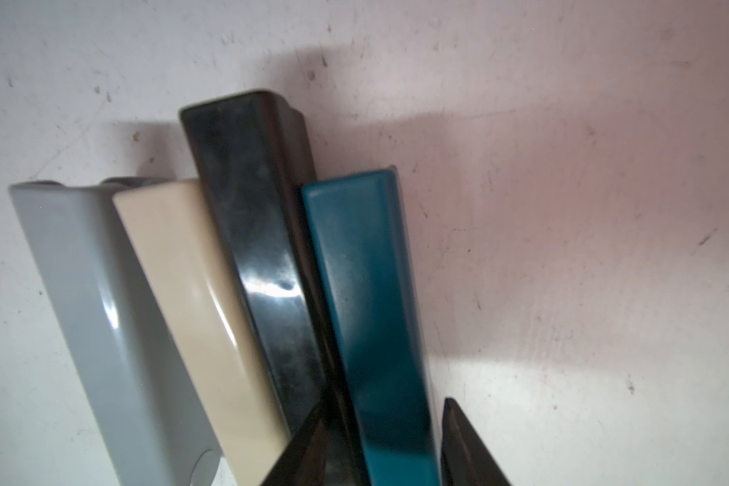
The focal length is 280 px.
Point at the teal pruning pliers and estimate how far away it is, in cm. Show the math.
Pixel: (373, 307)
Opposite edges: (338, 349), (420, 337)
Size in pixels = sqrt((420 - 338)**2 + (349 - 337)**2) = 83 px
Real size ~ 2.7 cm
Depth = focal length * real size / size in pixels = 280 * 2.7 / 83 = 9.1 cm
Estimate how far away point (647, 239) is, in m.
0.102
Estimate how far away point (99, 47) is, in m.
0.102
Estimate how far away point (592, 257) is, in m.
0.106
